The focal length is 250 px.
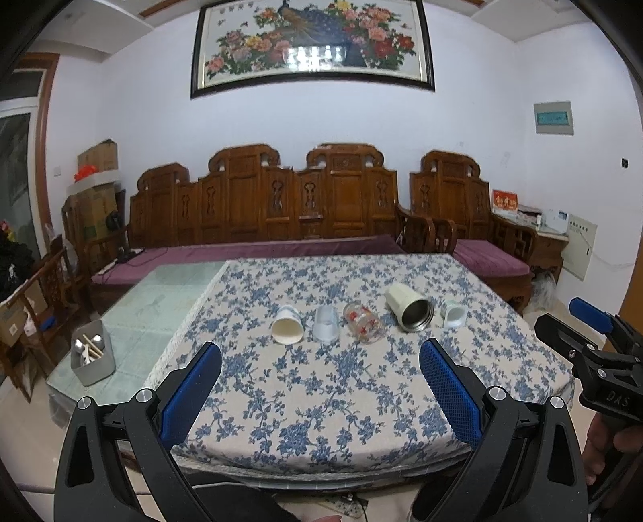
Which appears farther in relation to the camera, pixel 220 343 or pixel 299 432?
pixel 220 343

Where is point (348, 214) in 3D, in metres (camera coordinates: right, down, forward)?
(0.182, -0.393, 1.611)

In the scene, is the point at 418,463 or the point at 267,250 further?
the point at 267,250

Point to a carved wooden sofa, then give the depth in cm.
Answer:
[281, 209], 160.4 cm

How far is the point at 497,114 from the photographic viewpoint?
1.343 m

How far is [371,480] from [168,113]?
231.2 centimetres

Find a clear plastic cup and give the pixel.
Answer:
[326, 323]

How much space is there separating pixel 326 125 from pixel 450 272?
4.127ft

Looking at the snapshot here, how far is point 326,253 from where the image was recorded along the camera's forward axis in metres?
1.379

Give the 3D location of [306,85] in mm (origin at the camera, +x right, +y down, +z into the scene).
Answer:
(-102, -1295, 1346)

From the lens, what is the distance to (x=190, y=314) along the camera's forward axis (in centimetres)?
64.1

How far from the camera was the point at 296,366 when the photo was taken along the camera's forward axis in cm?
47.3

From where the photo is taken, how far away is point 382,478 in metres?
0.313

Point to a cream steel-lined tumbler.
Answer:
[408,307]

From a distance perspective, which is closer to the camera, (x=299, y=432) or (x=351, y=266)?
(x=299, y=432)

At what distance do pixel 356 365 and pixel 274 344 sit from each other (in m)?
0.190

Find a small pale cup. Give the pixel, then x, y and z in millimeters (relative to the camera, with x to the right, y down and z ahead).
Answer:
(453, 315), at (335, 106, 555)

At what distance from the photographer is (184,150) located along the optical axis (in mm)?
1492

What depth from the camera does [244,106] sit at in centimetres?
139.1

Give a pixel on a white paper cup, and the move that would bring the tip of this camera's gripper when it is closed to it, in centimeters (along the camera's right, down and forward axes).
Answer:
(286, 329), offset (-7.5, 9.0, 39.8)

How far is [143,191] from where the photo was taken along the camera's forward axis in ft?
5.059

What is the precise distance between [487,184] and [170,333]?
2157 mm

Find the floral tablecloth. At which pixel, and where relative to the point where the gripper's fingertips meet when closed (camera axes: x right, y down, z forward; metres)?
(322, 385), offset (0.002, 0.175, 0.297)
